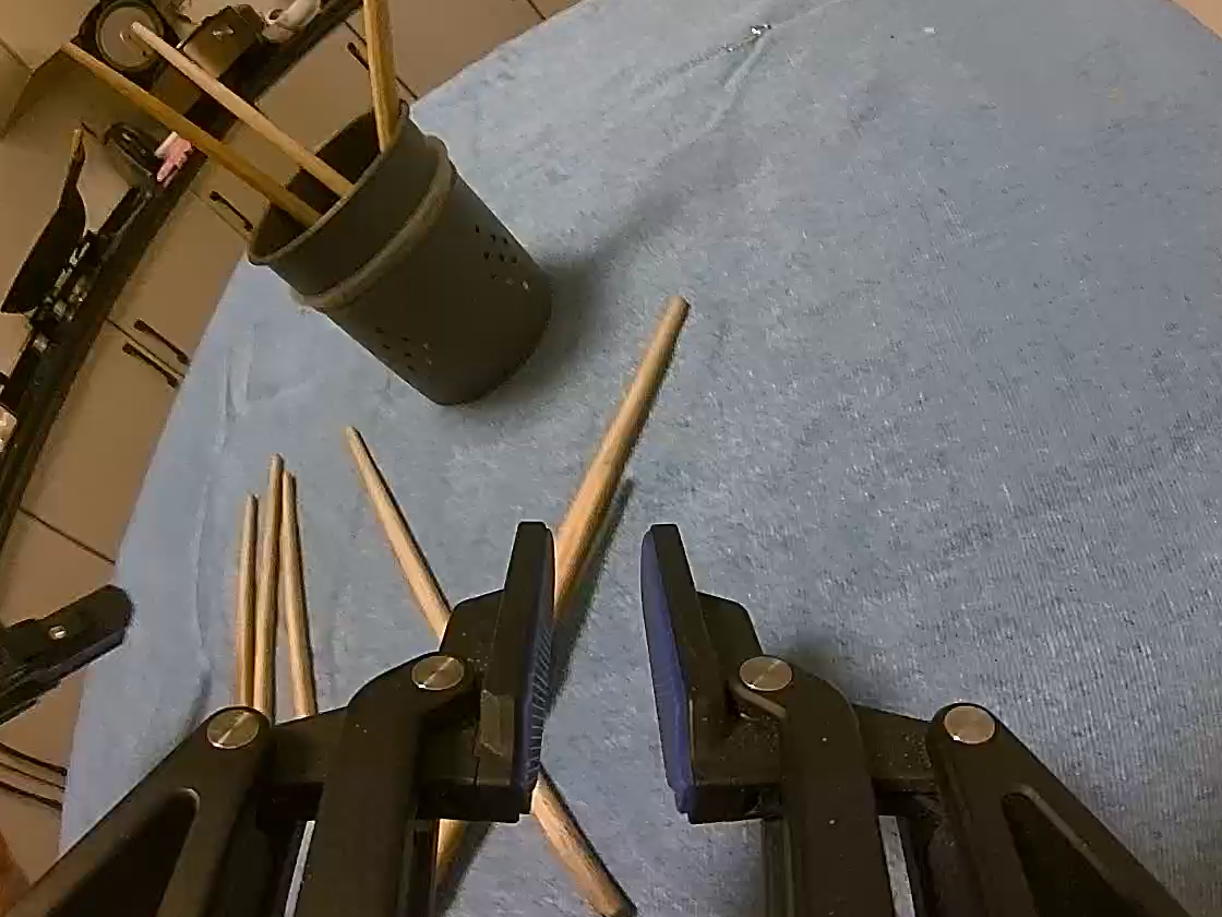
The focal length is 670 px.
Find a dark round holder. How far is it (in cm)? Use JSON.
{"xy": [405, 258], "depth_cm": 21.8}
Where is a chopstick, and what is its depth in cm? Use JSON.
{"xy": [326, 174], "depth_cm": 24.9}
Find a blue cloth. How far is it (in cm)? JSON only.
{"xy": [1053, 331], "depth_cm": 15.1}
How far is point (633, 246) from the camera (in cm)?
26.9
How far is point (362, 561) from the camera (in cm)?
24.9
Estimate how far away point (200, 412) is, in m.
0.443
